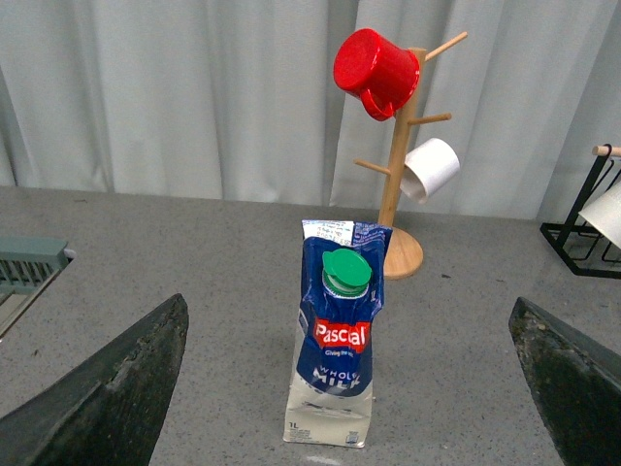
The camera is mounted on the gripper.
Query: Give the lateral move that would center the gripper on the red cup. Reply in plain English.
Result: Should be 59 millimetres right.
Query: What is the vertical displacement of the red cup from the gripper axis in the gripper's own frame? Reply in plain English.
Result: Just 20 millimetres up.
Query: wrist cam: the carton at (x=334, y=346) above or below the jaws' center line, how far
Reply in plain English.
Result: You need 119 millimetres down.
